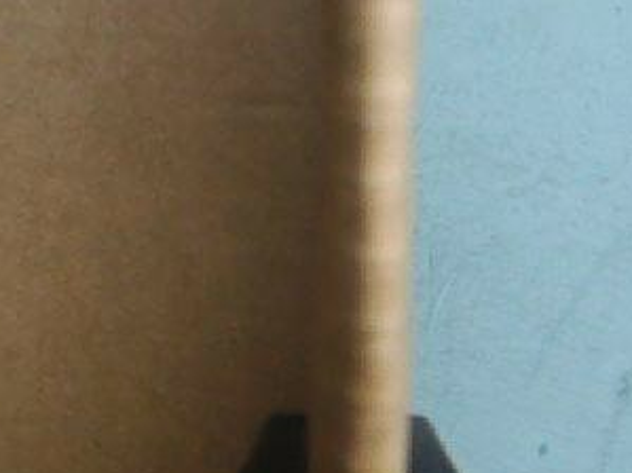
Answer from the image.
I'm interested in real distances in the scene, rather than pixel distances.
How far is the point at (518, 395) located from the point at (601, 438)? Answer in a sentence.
The distance of the point at (518, 395) from the point at (601, 438) is about 32 mm.

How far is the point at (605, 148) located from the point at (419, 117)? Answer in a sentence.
The distance of the point at (605, 148) from the point at (419, 117) is about 71 mm.

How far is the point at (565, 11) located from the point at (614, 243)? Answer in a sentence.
The distance of the point at (565, 11) from the point at (614, 243) is about 93 mm.

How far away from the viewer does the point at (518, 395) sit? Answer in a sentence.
The distance from the camera to the point at (518, 395) is 369 mm.

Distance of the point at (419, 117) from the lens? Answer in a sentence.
Relative to the camera, the point at (419, 117) sits at a depth of 390 mm.

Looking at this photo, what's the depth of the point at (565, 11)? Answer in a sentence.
Looking through the camera, the point at (565, 11) is about 401 mm away.

